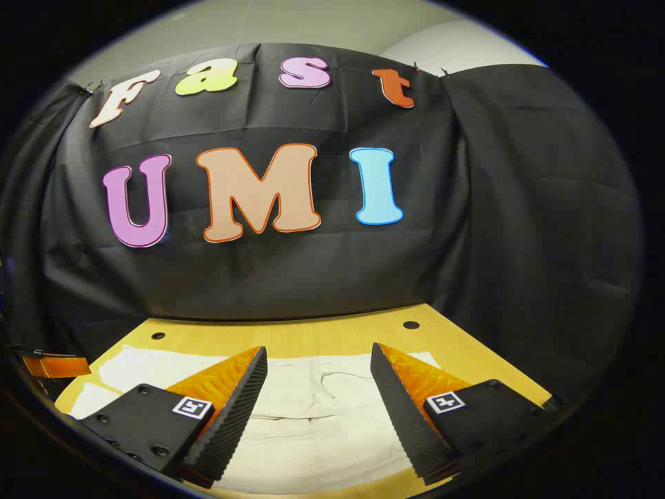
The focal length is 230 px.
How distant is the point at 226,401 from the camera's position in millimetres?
71

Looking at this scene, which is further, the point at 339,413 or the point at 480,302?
the point at 480,302

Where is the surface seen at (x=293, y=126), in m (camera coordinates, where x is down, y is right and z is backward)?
(-0.433, -0.112, -0.581)

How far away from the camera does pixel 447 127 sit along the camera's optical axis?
704 millimetres

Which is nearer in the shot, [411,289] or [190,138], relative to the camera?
[190,138]

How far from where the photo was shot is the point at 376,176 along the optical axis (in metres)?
0.66

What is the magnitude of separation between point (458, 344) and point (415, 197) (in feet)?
1.75

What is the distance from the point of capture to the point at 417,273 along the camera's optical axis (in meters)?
0.72

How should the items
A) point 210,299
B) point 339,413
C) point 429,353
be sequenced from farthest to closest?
1. point 210,299
2. point 429,353
3. point 339,413

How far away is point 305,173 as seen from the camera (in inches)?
23.83

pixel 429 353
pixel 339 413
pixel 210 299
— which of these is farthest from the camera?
pixel 210 299

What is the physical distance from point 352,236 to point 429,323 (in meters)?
0.39

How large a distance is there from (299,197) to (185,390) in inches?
23.40

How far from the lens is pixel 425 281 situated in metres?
0.75

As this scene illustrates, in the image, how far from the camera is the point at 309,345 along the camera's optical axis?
535mm

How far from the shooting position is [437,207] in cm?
70.3

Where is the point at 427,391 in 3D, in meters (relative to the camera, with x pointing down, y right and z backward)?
(0.077, 0.048, -0.079)

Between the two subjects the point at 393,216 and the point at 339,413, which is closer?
the point at 339,413

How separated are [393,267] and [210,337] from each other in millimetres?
621

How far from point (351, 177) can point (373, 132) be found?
0.22 m

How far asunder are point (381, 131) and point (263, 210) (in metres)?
0.50

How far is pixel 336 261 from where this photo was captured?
2.169ft

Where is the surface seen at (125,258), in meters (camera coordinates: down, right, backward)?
(0.030, -0.699, -0.504)
